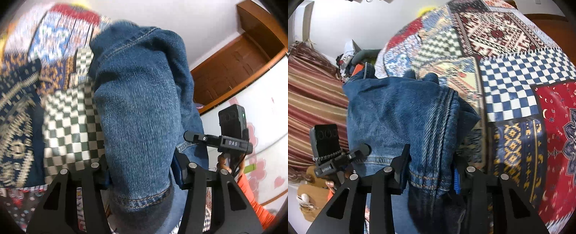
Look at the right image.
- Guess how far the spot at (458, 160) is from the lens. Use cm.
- Around 8.8 centimeters.
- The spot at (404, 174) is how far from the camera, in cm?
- Around 7.5 centimeters.
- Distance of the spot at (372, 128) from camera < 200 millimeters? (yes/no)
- yes
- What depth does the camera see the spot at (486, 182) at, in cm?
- It's roughly 6.0 centimeters from the lens.
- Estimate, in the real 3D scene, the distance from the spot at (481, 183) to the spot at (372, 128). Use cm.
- Close to 12.2 centimeters.
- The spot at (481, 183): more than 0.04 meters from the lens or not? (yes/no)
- yes
